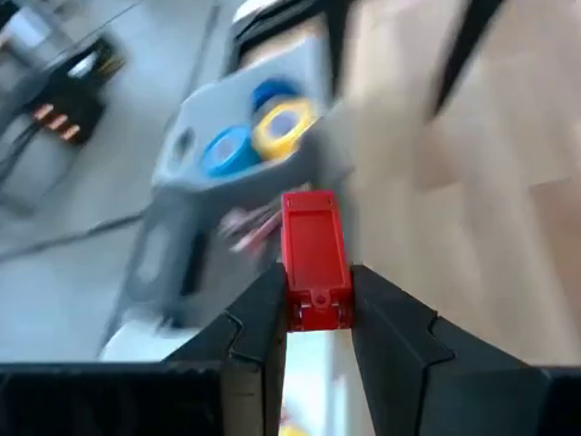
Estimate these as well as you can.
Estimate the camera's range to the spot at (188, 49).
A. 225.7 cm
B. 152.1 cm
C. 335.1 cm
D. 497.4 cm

C

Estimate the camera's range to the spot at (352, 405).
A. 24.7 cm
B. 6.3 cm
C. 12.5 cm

A

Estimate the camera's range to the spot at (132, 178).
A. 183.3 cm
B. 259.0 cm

B

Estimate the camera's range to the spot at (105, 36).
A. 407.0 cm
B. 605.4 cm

A

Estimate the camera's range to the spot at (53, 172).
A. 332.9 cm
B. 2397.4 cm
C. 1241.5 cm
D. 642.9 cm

A

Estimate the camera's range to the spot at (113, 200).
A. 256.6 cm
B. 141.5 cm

A

